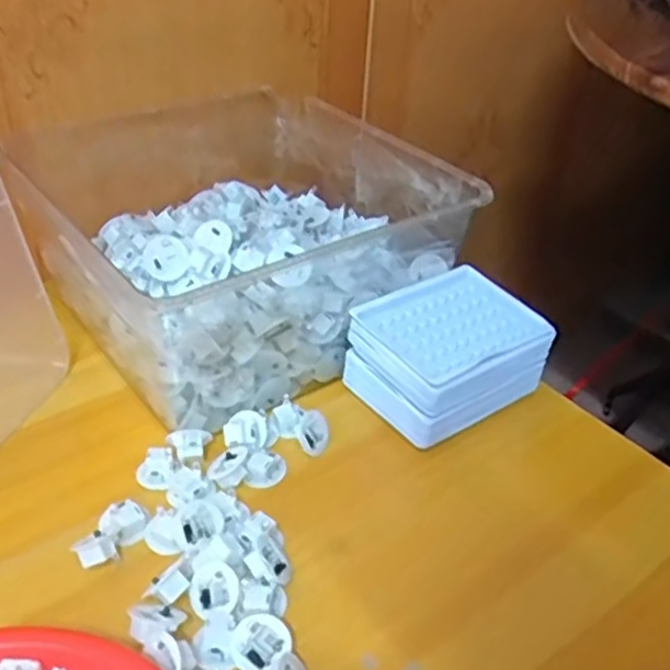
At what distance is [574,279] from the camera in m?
1.397

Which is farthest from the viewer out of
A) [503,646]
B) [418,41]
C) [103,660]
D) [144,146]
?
[418,41]

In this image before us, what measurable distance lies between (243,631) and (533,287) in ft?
3.801

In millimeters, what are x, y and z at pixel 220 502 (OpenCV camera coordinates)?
(-75, 110, 491)

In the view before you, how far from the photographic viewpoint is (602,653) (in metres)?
0.457

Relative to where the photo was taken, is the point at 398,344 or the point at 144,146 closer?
the point at 398,344

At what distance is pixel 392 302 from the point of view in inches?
22.76

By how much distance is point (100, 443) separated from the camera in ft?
1.798

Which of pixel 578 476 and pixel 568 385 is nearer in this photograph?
pixel 578 476

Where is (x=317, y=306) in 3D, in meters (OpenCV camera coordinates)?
(-0.013, -0.021, 0.555)

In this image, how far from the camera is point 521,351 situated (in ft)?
1.838

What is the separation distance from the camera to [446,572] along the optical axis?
47.7 centimetres

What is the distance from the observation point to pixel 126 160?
71.0 centimetres

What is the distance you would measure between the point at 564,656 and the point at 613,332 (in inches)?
43.89

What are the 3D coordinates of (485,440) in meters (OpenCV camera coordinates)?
(0.116, 0.081, 0.579)

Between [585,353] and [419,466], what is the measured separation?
107.4cm

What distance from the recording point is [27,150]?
2.076ft

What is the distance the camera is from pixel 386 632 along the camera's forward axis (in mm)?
435

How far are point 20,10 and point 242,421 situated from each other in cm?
36.2

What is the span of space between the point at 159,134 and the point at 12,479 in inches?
14.33

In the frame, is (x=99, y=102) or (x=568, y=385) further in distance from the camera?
(x=568, y=385)

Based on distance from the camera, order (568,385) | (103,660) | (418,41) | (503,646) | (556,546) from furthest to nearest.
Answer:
(568,385)
(418,41)
(556,546)
(503,646)
(103,660)

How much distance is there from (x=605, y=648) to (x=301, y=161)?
0.526 metres
